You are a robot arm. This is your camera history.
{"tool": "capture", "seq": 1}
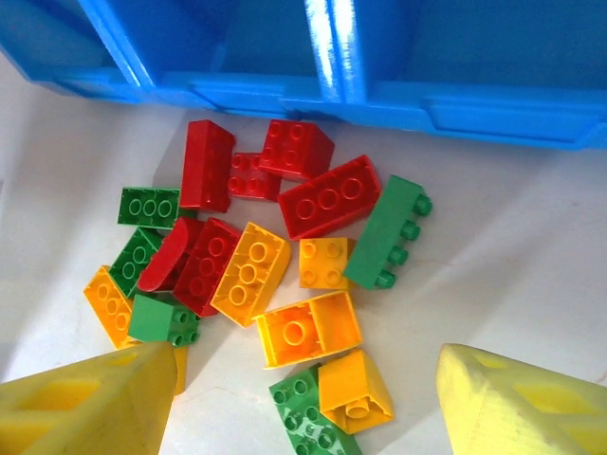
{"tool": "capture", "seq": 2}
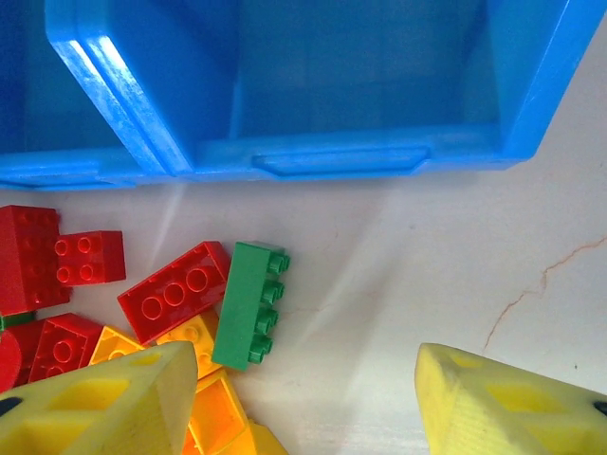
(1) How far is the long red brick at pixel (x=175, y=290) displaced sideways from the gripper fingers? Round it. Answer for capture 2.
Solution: About 7 cm to the left, I think.
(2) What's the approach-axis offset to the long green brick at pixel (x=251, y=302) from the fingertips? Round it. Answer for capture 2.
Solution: About 8 cm.
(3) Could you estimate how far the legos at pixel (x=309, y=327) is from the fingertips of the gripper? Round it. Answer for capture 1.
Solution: About 12 cm.
